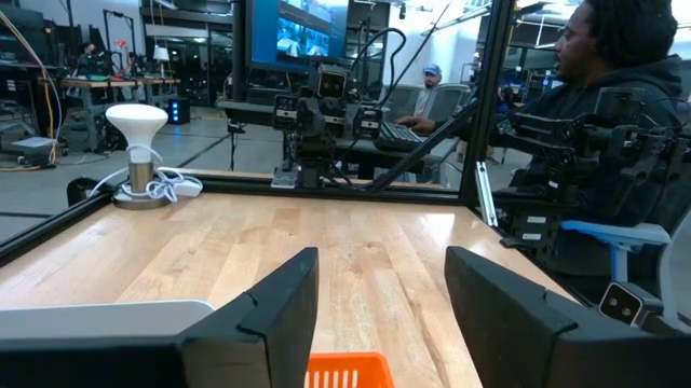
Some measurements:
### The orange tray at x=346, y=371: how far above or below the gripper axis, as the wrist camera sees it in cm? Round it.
17 cm down

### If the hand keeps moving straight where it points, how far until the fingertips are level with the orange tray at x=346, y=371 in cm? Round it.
11 cm

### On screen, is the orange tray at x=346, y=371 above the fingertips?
no

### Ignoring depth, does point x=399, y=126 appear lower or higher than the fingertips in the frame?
higher

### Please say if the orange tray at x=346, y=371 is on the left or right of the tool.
left

